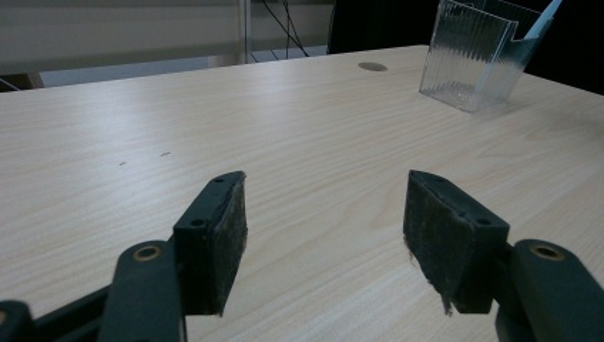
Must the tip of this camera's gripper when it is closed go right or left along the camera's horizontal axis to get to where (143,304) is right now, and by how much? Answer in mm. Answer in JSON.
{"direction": "left", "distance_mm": 37}

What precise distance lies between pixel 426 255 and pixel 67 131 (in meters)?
0.312

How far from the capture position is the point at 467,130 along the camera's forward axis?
0.340 m

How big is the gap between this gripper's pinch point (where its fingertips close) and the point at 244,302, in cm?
8.2

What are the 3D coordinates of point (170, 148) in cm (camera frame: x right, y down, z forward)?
(-11.3, -1.9, 26.4)

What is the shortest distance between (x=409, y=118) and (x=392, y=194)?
15.0cm

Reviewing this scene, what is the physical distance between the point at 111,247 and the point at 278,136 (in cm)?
16.7

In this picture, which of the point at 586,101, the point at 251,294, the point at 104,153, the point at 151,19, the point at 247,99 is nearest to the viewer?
the point at 251,294

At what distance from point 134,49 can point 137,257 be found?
156.1cm

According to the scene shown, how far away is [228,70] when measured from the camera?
0.440 metres

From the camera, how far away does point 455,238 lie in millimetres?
75

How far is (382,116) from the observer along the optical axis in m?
0.353

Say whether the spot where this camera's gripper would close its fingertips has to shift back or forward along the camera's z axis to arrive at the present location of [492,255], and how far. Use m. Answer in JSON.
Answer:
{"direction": "back", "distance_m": 0.045}

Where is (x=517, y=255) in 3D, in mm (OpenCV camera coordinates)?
(44, 17, 63)

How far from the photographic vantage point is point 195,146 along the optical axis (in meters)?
0.271

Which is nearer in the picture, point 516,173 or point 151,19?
point 516,173

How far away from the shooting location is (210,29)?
4.847ft

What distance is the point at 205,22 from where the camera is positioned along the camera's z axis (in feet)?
4.751

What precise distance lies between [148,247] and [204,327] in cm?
9.4

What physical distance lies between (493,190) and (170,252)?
10.33 inches

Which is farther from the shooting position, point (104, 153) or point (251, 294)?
point (104, 153)

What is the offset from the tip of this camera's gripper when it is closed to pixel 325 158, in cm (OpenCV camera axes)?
(1.1, -1.8, 15.7)

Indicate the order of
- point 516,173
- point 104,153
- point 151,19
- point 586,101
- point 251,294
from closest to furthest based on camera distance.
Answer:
point 251,294
point 104,153
point 516,173
point 586,101
point 151,19

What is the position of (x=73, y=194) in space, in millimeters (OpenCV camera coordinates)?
(-156, 16, 209)

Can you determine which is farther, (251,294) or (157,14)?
(157,14)

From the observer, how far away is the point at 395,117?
1.158 feet

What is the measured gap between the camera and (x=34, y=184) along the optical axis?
0.214 metres
